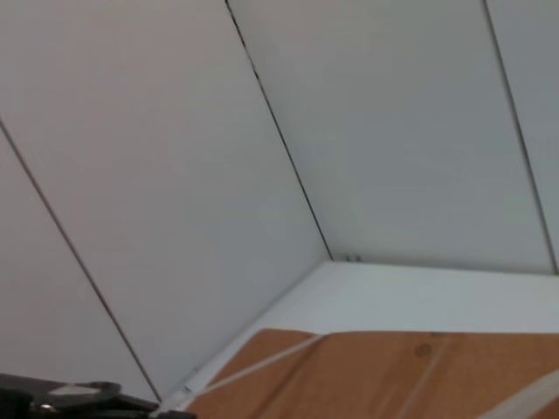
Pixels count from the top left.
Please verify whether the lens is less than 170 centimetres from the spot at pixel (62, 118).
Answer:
yes
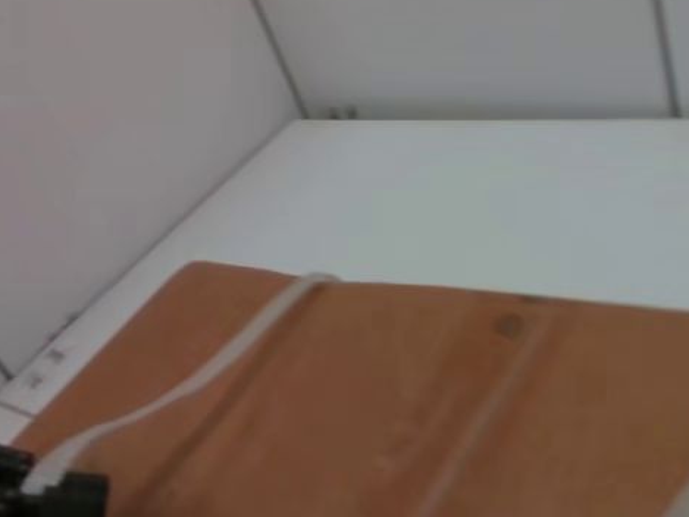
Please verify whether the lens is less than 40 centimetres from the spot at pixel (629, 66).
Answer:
no
